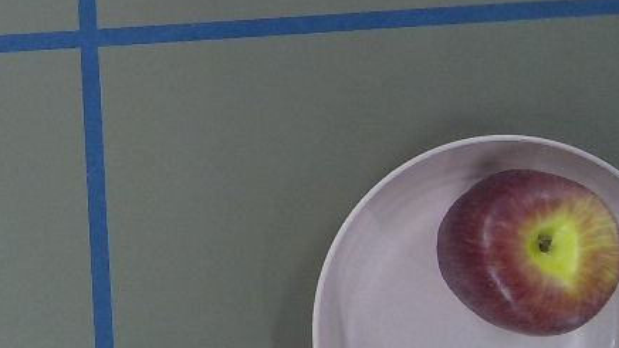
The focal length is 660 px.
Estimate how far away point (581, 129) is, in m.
0.367
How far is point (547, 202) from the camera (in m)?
0.300
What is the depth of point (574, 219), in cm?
29.7
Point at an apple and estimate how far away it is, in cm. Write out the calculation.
Pixel: (530, 243)
Edge pixels: (504, 327), (555, 175)
Apparent size = √((555 − 504)² + (327 − 175)²) = 160 px
True size ≈ 7.4 cm
Distance from the camera = focal length × true size / apparent size = 660 × 7.4 / 160 = 30.5 cm
